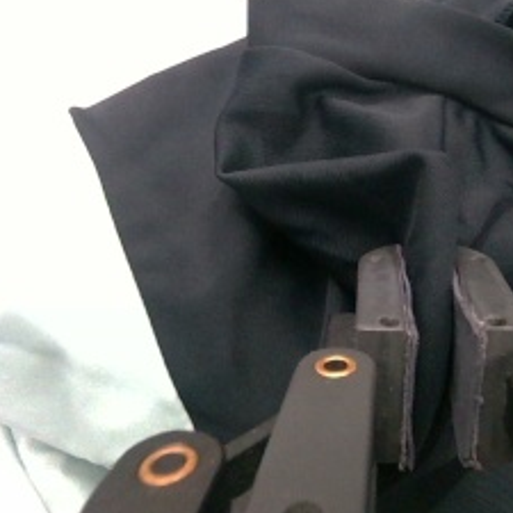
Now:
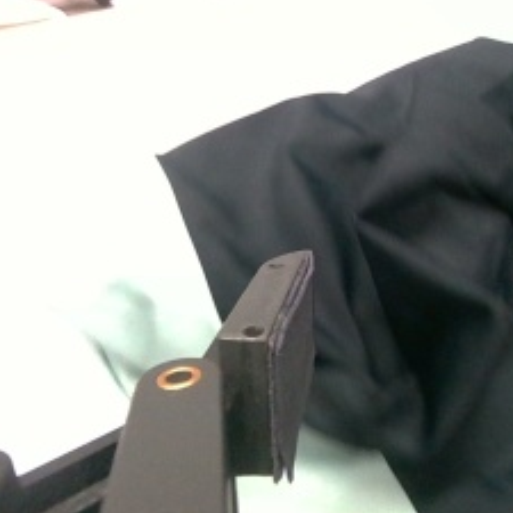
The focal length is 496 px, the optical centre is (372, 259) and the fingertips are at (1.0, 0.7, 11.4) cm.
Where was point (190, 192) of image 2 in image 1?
[122, 173]
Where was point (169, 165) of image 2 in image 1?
[91, 125]
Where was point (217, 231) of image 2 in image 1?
[164, 240]
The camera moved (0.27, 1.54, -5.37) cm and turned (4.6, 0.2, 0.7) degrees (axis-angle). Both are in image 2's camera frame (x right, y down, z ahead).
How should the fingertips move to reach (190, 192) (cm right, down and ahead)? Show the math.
Same point in image 1: (122, 173)
Lens distortion: small
With the camera's turn undone = (122, 173) rotated by (-4.6, -0.2, -0.7) degrees = (122, 216)
Shift in x = 122 − 190 = -68 px
Pixels from centre = 122 − 372 = -250 px
Depth = (focal length × move right − pixels from centre × move ahead) / shift = (496 × 0.27 − (-250) × (-5.37)) / (-68) = (133.92 − 1342.5) / (-68) = -1208.58 / (-68) = 17.8 cm
Right of the camera = (x − centre x) × depth / focal length = (190 − 372) × 17.8 / 496 = -6.5 cm
Down from the camera = (y − centre y) × depth / focal length = (192 − 259) × 17.8 / 496 = -2.4 cm
Offset = (right, down, depth) − fingertips = (-6.5, -2.4, 17.8) − (1.0, 0.7, 11.4) = (-7.5, -3.1, 6.4) cm
Between the fingers? no
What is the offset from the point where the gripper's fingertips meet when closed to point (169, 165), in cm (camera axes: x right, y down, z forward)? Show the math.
Same point in image 1: (91, 125)
Lens distortion: small
With the camera's turn undone = (91, 125) rotated by (-4.6, -0.2, -0.7) degrees = (92, 170)
Shift in x = 92 − 169 = -77 px
Pixels from centre = 92 − 372 = -280 px
Depth = (focal length × move right − pixels from centre × move ahead) / shift = (496 × 0.27 − (-280) × (-5.37)) / (-77) = (133.92 − 1503.6) / (-77) = -1369.68 / (-77) = 17.8 cm
Right of the camera = (x − centre x) × depth / focal length = (169 − 372) × 17.8 / 496 = -7.3 cm
Down from the camera = (y − centre y) × depth / focal length = (165 − 259) × 17.8 / 496 = -3.4 cm
Offset = (right, down, depth) − fingertips = (-7.3, -3.4, 17.8) − (1.0, 0.7, 11.4) = (-8.3, -4.1, 6.4) cm
Between the fingers? no
